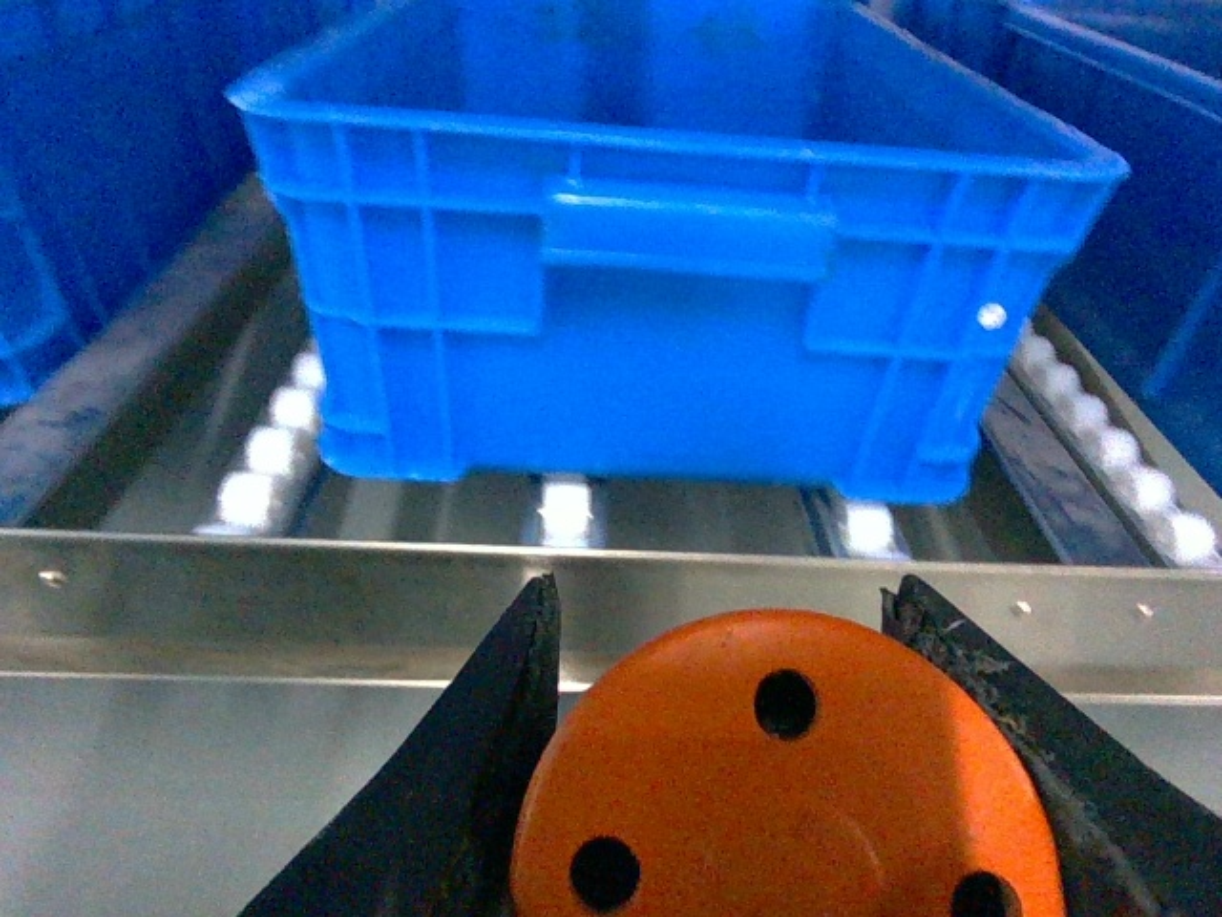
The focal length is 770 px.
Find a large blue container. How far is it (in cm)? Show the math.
Pixel: (732, 239)
Opposite edges: (289, 225), (1063, 259)
Span in pixels = √((1063 - 289)² + (259 - 225)²) = 775 px
True span ≈ 28.7 cm
Depth = focal length · true span / span in pixels = 770 · 28.7 / 775 = 28.5 cm
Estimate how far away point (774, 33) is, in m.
0.613
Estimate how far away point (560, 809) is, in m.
0.064
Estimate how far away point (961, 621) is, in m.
0.087
